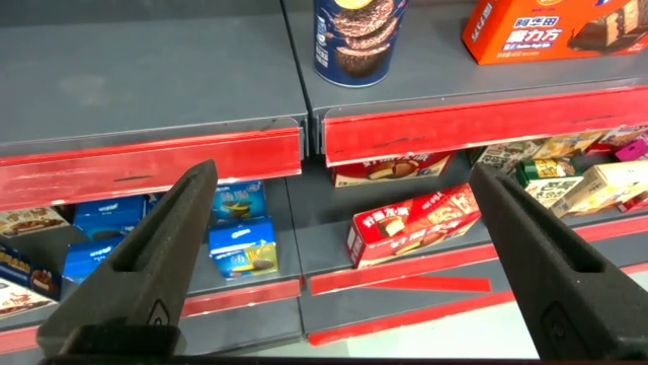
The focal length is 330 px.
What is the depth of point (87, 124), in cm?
24.5
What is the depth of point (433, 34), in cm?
34.2
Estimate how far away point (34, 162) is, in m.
0.232
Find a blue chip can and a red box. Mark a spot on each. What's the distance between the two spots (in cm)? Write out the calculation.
Blue chip can: pixel (356, 23), depth ≈ 25.8 cm
Red box: pixel (410, 224), depth ≈ 56.8 cm
Offset in the image plane ≈ 23.3 cm
Depth offset = 56.8 − 25.8 = 31.0 cm
Distance = √(offset in the image plane² + depth offset²) = √(23.3² + 31.0²) = 38.8 cm
